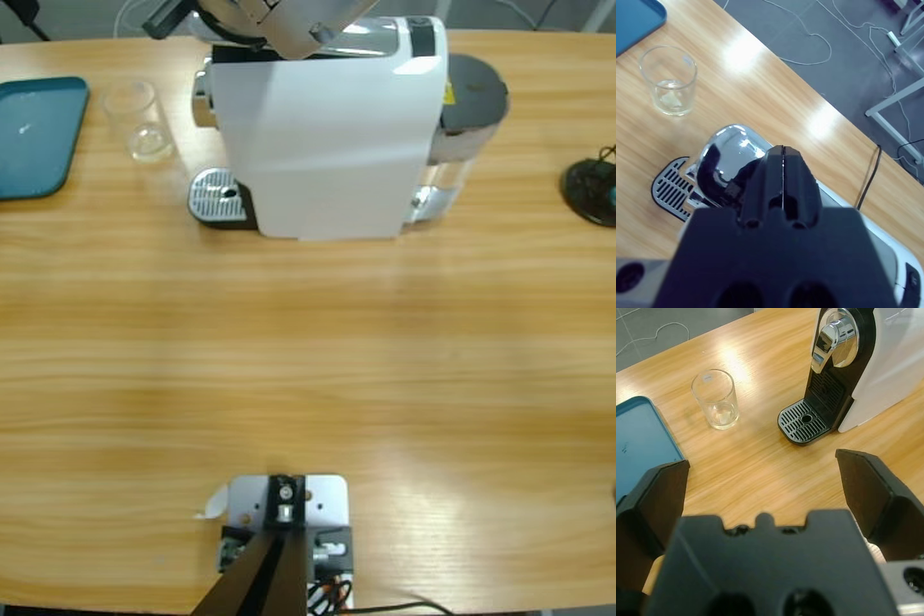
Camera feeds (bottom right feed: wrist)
The nearer to the camera, of the spot at (760, 558) and the spot at (832, 425), is the spot at (760, 558).
Weighing the spot at (711, 366) against the spot at (627, 465) for camera distance, the nearer is the spot at (627, 465).
Between the spot at (725, 450) and the spot at (895, 486), the lens is nearest to the spot at (895, 486).
From the viewpoint of this photo, the spot at (701, 374) is 33.3cm away.
As the crow flies, the spot at (832, 425) to the spot at (760, 558) is 33.4cm.
